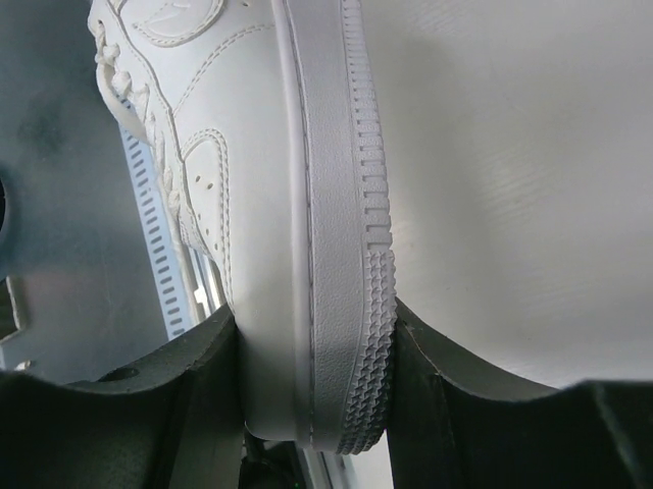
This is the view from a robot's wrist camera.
camera-nearest of the spot at pixel <58, 48> and the spot at pixel <550, 140>:
the spot at pixel <550, 140>
the spot at pixel <140, 143> camera range:
431 millimeters
farther from viewpoint the spot at pixel <611, 411> vs the spot at pixel <447, 243>:
the spot at pixel <447, 243>
the spot at pixel <208, 232> depth from viewpoint:
127 millimeters
